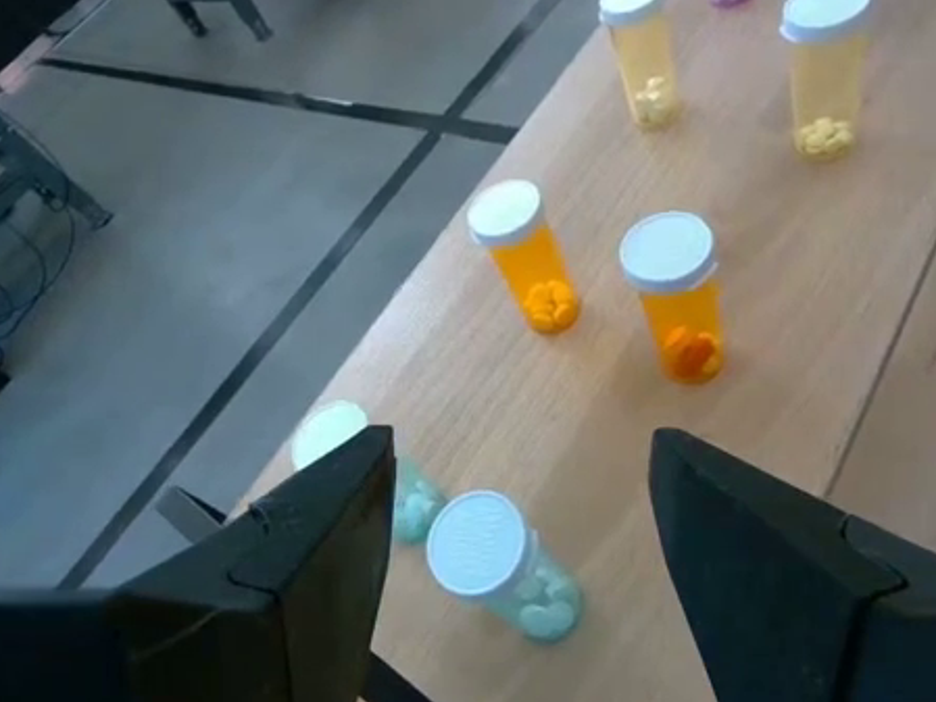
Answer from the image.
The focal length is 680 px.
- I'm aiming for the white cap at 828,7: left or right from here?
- Right.
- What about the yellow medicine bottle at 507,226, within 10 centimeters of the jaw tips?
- No.
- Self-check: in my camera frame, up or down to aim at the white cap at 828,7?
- Up.
